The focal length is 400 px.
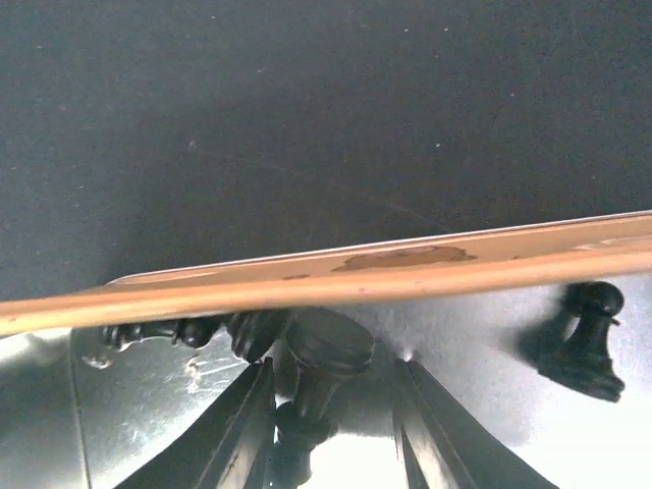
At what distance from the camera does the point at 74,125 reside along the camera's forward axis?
10.9cm

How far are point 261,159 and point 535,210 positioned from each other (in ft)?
0.227

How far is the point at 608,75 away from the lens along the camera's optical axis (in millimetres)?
93

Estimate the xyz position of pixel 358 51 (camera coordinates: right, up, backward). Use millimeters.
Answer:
(9, 49, -100)

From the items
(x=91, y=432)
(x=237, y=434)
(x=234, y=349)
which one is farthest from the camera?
(x=91, y=432)

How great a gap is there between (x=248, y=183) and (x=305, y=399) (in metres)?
0.056

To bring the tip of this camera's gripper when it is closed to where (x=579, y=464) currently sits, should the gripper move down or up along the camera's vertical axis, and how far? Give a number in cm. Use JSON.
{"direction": "down", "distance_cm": 1.9}

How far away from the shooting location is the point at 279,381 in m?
0.101

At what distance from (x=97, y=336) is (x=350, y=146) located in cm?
8.4

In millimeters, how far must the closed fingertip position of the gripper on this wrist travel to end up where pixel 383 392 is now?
14

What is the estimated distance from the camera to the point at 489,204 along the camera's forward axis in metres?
0.097

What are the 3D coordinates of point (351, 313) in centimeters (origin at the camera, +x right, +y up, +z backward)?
(0.7, -1.7, -9.9)

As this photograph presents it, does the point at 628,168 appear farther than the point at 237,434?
Yes

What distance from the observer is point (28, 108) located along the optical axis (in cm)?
11.1

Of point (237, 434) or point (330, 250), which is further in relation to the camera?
point (330, 250)

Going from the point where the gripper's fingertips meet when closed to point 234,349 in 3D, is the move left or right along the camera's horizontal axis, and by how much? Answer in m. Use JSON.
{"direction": "left", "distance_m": 0.022}

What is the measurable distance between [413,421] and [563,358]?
3.6cm

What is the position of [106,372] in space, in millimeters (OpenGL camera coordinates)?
(-58, -34, -107)

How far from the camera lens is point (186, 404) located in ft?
0.344

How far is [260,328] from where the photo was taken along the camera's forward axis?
0.292 ft

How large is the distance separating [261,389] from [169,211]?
5.5cm

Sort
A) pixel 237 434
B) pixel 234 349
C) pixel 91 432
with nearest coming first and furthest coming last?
pixel 237 434 → pixel 234 349 → pixel 91 432

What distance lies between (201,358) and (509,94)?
0.102 meters

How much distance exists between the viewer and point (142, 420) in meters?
0.107

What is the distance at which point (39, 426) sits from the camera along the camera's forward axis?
114 mm

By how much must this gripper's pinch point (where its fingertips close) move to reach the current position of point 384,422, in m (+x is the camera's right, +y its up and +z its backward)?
(0.013, -0.011, -0.004)

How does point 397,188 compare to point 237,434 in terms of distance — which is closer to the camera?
point 237,434
